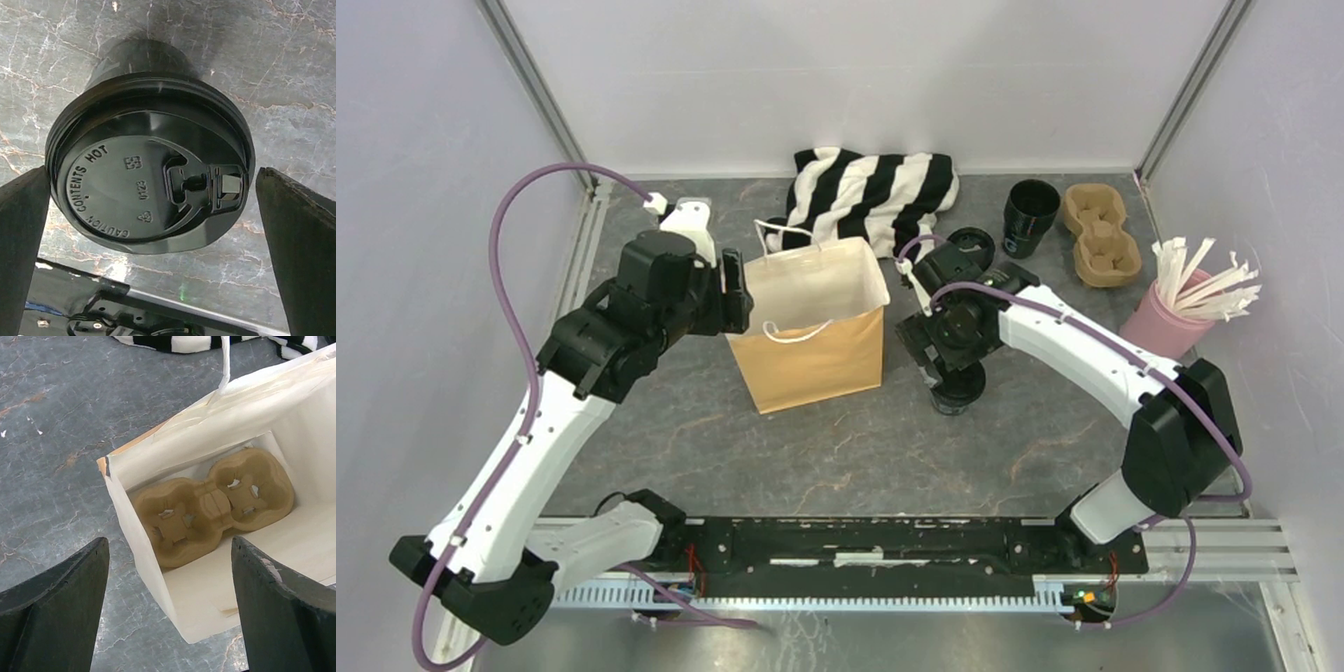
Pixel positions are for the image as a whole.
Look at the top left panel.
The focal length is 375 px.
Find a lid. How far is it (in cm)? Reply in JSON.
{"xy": [150, 175], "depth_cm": 14.1}
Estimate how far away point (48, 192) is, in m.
0.149
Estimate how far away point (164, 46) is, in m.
0.228
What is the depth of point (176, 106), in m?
0.137
